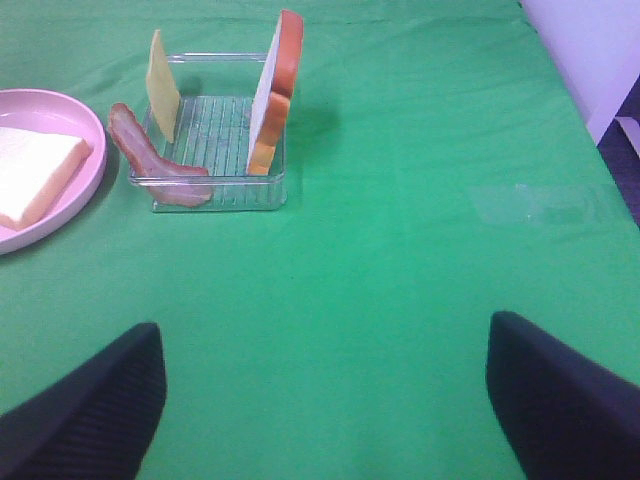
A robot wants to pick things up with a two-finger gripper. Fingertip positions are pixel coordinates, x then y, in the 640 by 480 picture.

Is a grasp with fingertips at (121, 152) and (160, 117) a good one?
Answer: No

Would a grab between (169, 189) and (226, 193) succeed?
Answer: No

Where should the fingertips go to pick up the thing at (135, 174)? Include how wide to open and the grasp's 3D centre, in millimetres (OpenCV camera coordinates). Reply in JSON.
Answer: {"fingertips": [[189, 161], [197, 213]], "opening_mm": 68, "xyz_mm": [-116, -33, 459]}

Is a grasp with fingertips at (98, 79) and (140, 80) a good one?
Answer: No

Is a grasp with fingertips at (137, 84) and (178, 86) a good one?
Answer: Yes

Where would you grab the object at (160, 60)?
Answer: [[135, 83], [183, 76]]

